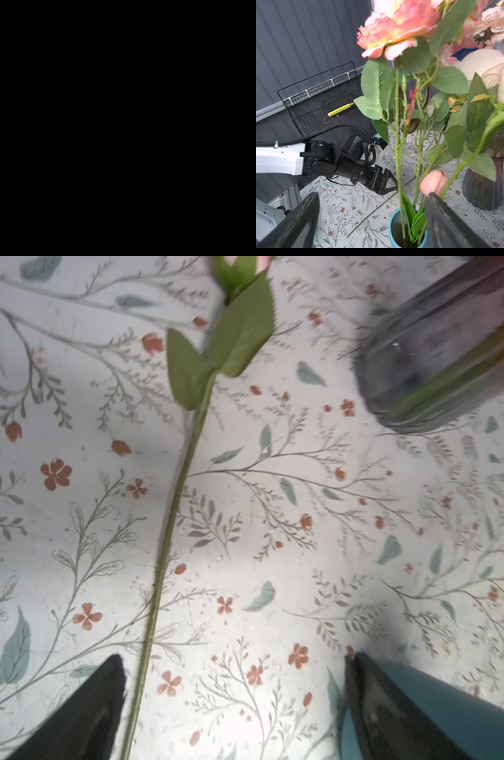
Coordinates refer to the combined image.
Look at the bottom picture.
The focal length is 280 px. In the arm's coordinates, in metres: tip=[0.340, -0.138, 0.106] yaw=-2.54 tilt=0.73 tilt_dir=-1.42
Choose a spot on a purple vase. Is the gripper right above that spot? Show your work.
Purple vase: pixel (443, 364)
Where the gripper would land: (182, 618)
Gap right in the image ~ 0.165 m
Gap up in the image ~ 0.159 m
Image right, in the arm's axes = (cos(yaw), sin(yaw)) = (cos(-2.54), sin(-2.54)) = (-0.824, -0.566)
Image up, in the arm's axes = (-sin(yaw), cos(yaw)) = (0.566, -0.824)
Move = gap right * image right + gap up * image up = 0.165 * (-0.824, -0.566) + 0.159 * (0.566, -0.824) = (-0.046, -0.224) m
Goal = tip + move = (0.340, -0.138) + (-0.046, -0.224) = (0.294, -0.362) m
Distance to move = sqrt((-0.046)**2 + (-0.224)**2) = 0.229 m
Lined up (within 0.02 m)? 0.229 >= 0.02, so no
